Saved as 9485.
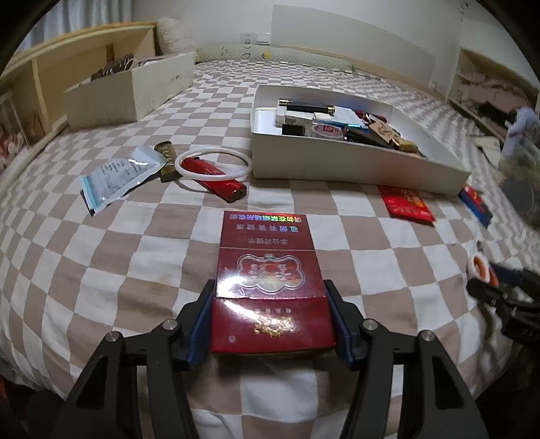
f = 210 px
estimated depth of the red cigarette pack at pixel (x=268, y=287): 9.9 cm
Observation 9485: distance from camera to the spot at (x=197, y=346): 7.2 cm
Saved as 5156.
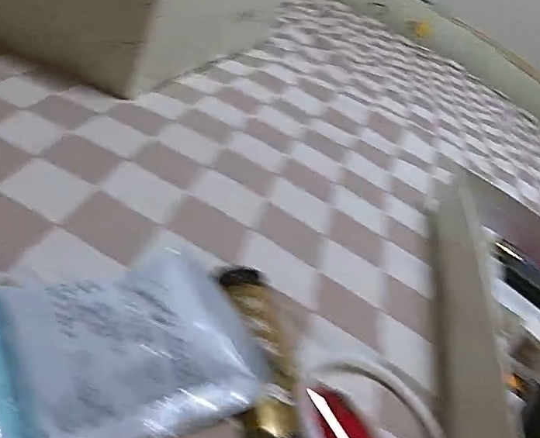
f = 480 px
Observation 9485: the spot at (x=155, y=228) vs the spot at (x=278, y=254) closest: the spot at (x=278, y=254)
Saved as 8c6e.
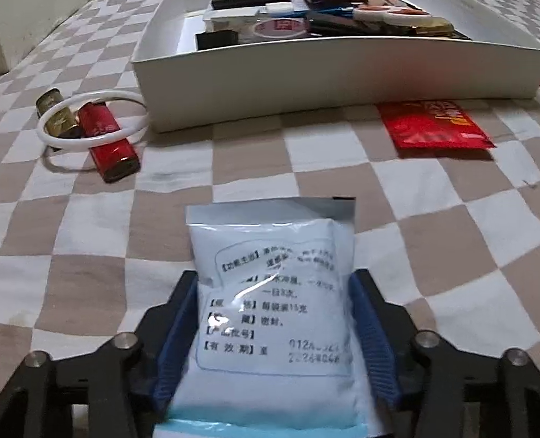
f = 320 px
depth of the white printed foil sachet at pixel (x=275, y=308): 9.4 cm
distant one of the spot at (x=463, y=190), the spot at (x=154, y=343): the spot at (x=463, y=190)
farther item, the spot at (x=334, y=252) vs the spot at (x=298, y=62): the spot at (x=298, y=62)
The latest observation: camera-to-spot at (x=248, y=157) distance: 16.2 cm
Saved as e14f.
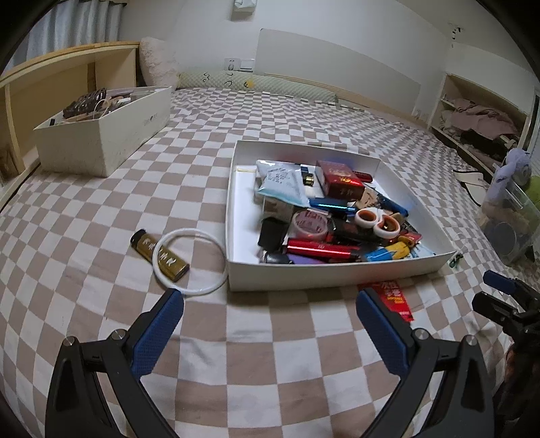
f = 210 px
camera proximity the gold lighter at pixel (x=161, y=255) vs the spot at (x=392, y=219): the gold lighter at pixel (x=161, y=255)
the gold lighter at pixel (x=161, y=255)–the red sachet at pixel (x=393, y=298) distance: 25.9 cm
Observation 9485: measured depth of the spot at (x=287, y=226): 12.9 cm
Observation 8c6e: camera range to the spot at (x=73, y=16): 38.3 cm
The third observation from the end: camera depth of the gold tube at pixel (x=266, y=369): 16.6 cm
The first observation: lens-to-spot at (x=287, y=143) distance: 17.2 cm
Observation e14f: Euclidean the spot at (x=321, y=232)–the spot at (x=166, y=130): 48.2 cm
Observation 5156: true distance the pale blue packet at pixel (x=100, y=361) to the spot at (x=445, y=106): 67.6 cm
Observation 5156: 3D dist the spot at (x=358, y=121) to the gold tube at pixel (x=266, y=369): 35.0 cm
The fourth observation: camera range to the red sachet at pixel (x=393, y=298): 19.8 cm
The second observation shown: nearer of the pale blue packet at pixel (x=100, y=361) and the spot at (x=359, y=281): the pale blue packet at pixel (x=100, y=361)
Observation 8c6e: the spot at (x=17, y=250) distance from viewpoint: 12.3 cm
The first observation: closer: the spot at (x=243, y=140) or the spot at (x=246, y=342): the spot at (x=246, y=342)
